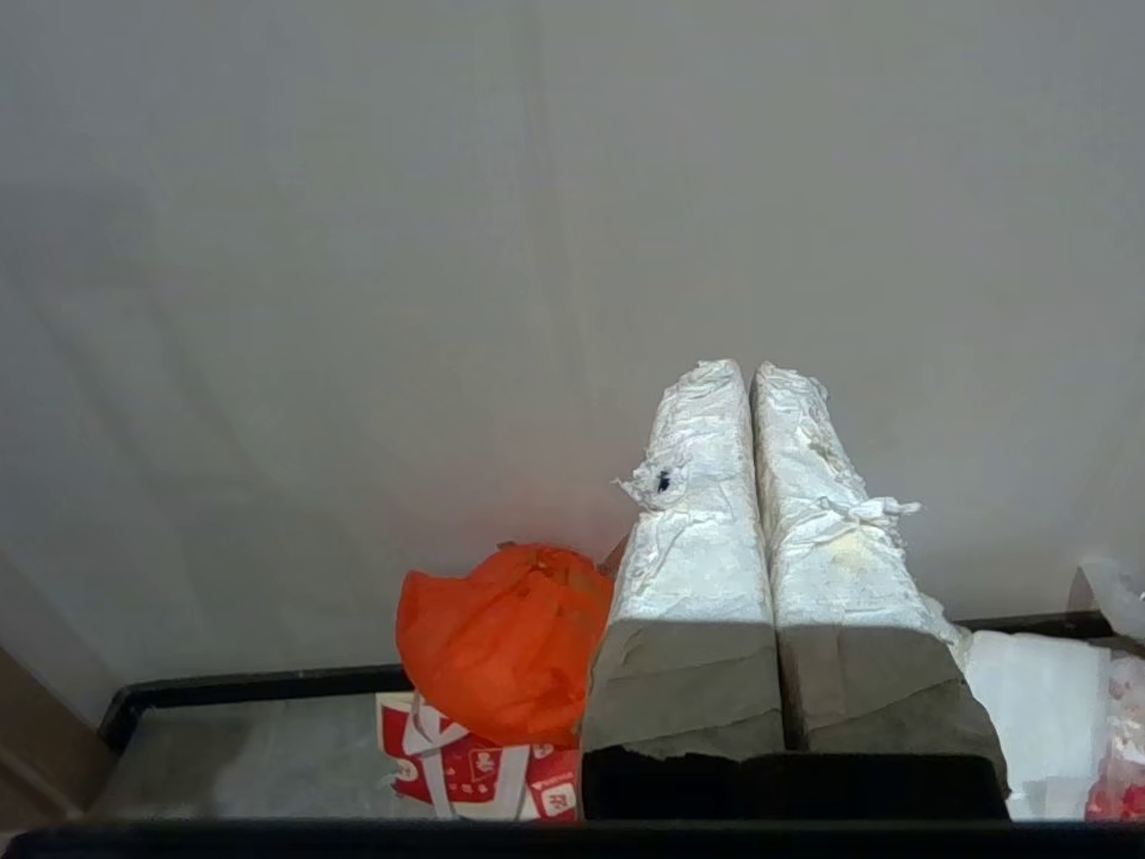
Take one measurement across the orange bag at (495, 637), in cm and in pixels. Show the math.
Actual size ≈ 18.4 cm
Edge pixels: (473, 732), (518, 545)
Size in pixels = √((518 − 473)² + (732 − 545)²) = 192 px
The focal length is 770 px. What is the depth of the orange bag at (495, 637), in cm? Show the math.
Depth = focal length × actual size / size in pixels = 770 × 18.4 / 192 = 73.8 cm
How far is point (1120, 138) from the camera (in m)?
0.580
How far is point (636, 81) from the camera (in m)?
0.542
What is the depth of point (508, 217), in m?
0.602
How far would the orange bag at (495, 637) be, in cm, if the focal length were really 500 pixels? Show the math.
Depth = focal length × actual size / size in pixels = 500 × 18.4 / 192 = 47.9 cm
